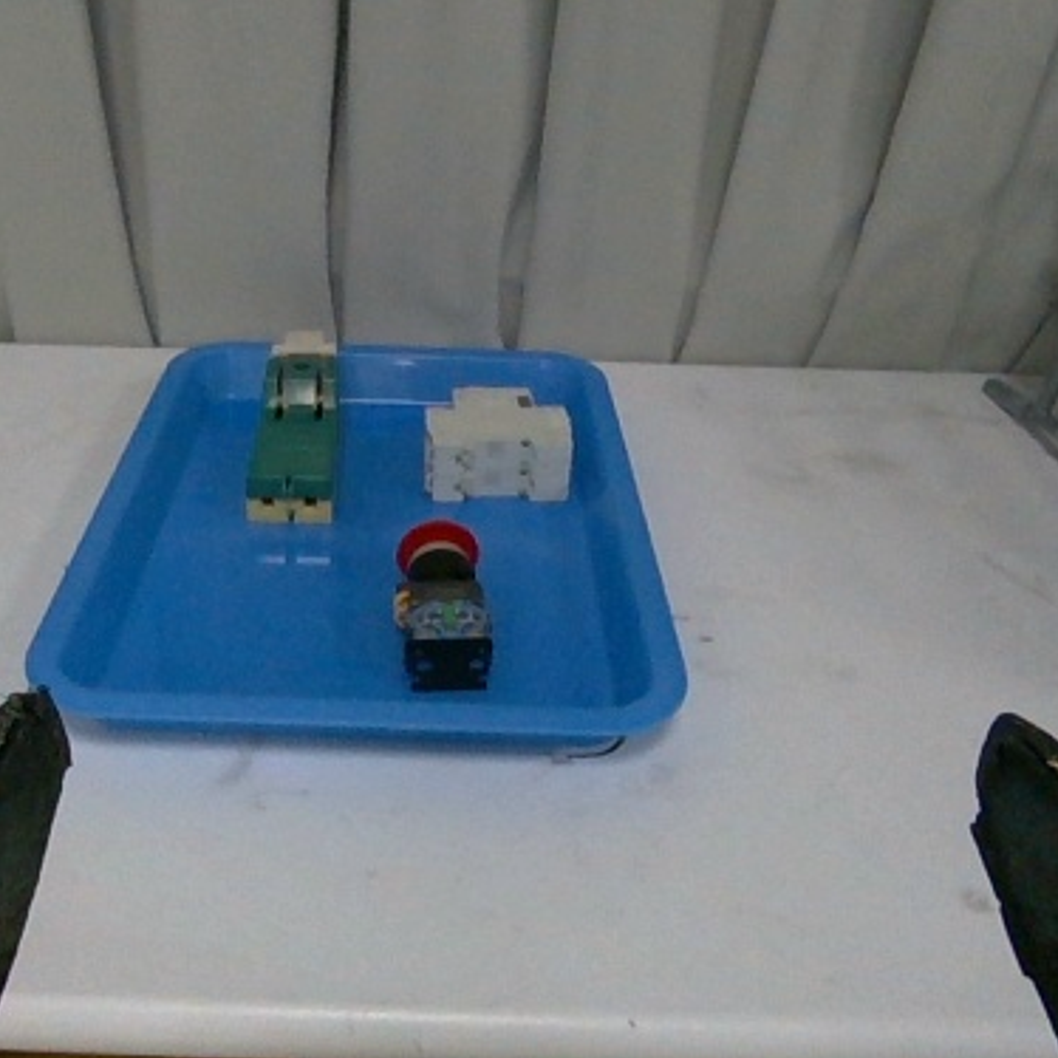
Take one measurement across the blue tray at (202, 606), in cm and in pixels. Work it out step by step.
True span ≈ 26.1 cm
Opposite edges: (88, 528), (655, 559)
Apparent span = sqrt((655 - 88)^2 + (559 - 528)^2) = 568 px
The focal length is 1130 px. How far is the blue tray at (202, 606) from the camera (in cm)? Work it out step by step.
Distance from the camera = focal length * true span / apparent span = 1130 * 26.1 / 568 = 51.9 cm
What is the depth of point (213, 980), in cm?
36.6
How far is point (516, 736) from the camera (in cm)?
43.0
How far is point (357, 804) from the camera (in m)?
0.43
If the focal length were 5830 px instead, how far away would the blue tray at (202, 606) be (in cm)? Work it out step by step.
Distance from the camera = focal length * true span / apparent span = 5830 * 26.1 / 568 = 267.9 cm
